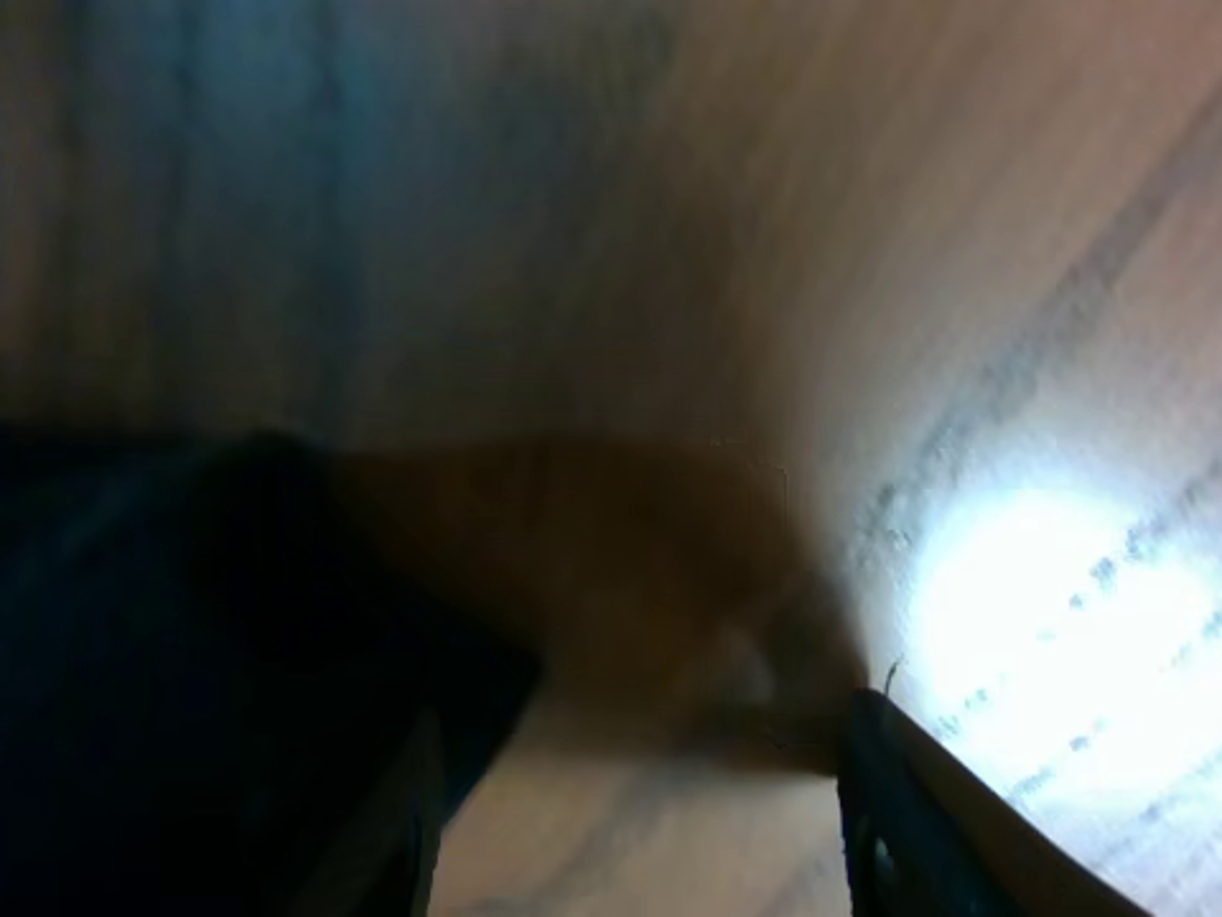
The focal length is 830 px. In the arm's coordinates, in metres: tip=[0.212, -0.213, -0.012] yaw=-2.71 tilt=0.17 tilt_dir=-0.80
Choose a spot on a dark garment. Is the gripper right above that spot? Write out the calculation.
Dark garment: at (154, 683)
Spot straight below the gripper: (641, 739)
Gap right in the picture ≈ -0.055 m
Gap up in the picture ≈ 0.010 m
Picture right, in the arm's axes = (cos(yaw), sin(yaw)) = (cos(-2.71), sin(-2.71)) = (-0.908, -0.418)
Picture up, in the arm's axes = (-sin(yaw), cos(yaw)) = (0.418, -0.908)
Move = gap right * picture right + gap up * picture up = -0.055 * (-0.908, -0.418) + 0.010 * (0.418, -0.908) = (0.054, 0.014) m
Goal = tip + move = (0.212, -0.213) + (0.054, 0.014) = (0.266, -0.199) m
Distance to move = sqrt(0.054^2 + 0.014^2) = 0.056 m
Lined up (within 0.02 m)? 0.056 >= 0.02, so no
